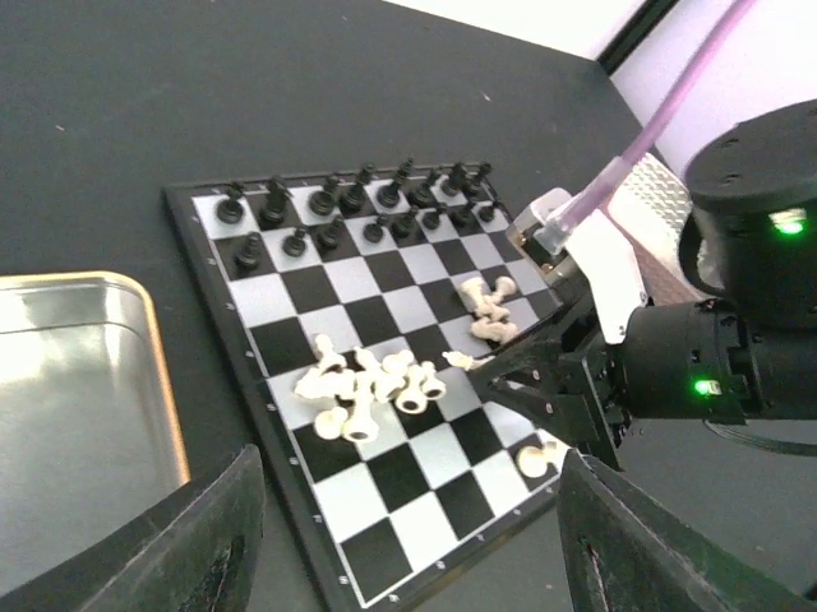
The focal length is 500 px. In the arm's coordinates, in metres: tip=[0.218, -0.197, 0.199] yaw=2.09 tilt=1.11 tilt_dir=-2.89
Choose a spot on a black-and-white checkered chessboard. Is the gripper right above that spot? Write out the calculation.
Black-and-white checkered chessboard: pixel (396, 510)
Where the gripper would land: (228, 577)
Gap right in the picture ~ 0.080 m
Gap up in the picture ~ 0.036 m
Picture right, in the arm's axes = (cos(yaw), sin(yaw)) = (cos(2.09), sin(2.09)) = (-0.496, 0.868)
Picture up, in the arm's axes = (-sin(yaw), cos(yaw)) = (-0.868, -0.496)
Move = gap right * picture right + gap up * picture up = 0.080 * (-0.496, 0.868) + 0.036 * (-0.868, -0.496) = (-0.071, 0.052) m
Goal = tip + move = (0.218, -0.197) + (-0.071, 0.052) = (0.147, -0.145) m
Distance to move = sqrt((-0.071)**2 + 0.052**2) = 0.088 m
Lined up (within 0.02 m)? 0.088 >= 0.02, so no
